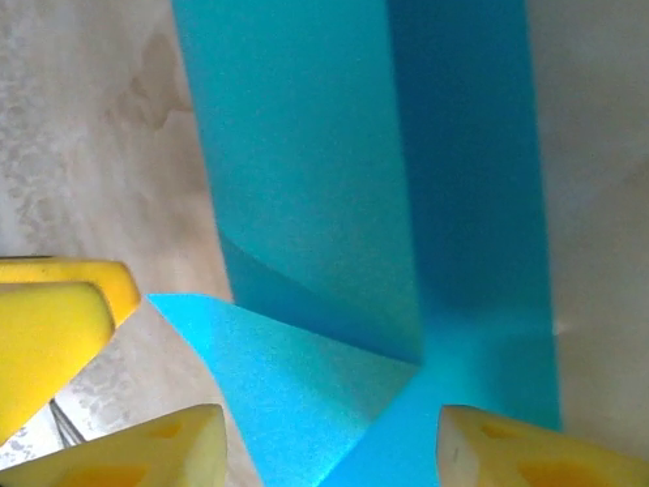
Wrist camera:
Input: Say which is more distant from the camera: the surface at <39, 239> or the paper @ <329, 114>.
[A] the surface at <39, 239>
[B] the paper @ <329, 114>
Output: A
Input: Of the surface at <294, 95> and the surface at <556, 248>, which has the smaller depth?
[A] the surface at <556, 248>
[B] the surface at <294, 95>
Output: A
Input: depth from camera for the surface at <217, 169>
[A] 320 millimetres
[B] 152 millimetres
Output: B
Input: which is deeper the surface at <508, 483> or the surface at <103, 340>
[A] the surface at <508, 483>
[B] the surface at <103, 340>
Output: B
